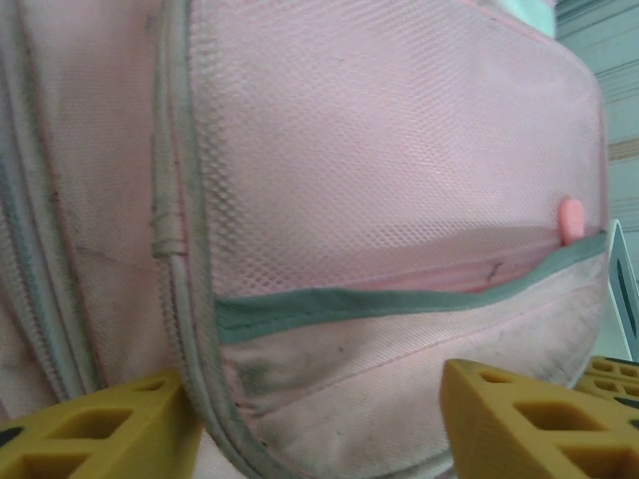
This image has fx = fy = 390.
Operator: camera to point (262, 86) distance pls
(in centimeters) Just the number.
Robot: 8.2
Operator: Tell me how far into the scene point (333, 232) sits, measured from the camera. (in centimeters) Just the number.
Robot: 9.3
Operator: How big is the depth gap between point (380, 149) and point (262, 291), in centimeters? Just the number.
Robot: 2.3
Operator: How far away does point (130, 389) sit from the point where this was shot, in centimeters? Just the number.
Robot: 7.8
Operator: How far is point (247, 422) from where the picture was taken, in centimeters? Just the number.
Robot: 7.9
